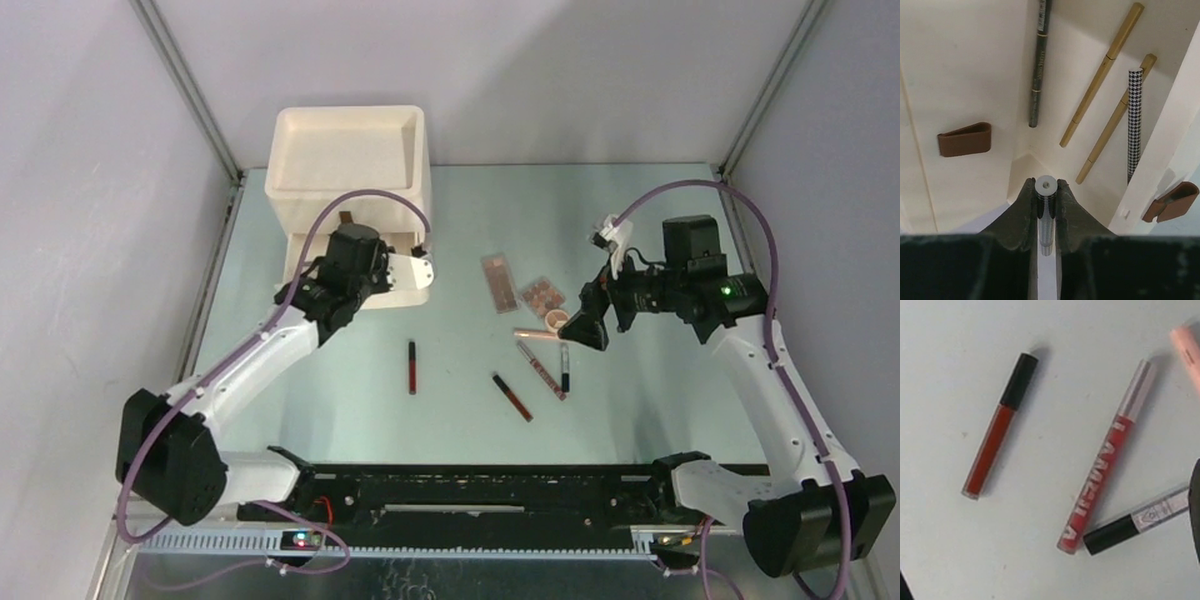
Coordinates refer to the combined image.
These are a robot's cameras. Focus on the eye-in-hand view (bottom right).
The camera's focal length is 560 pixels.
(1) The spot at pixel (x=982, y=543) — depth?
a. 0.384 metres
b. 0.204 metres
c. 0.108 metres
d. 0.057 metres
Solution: a
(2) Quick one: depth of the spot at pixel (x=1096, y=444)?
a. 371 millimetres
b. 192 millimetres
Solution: a
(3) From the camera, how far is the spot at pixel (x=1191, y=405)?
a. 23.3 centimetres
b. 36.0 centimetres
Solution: b
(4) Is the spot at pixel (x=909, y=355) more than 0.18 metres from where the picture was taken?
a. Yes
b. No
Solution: a
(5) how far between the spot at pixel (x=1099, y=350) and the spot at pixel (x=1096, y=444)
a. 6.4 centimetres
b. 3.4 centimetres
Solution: a
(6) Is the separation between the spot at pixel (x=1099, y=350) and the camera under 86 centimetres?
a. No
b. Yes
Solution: b
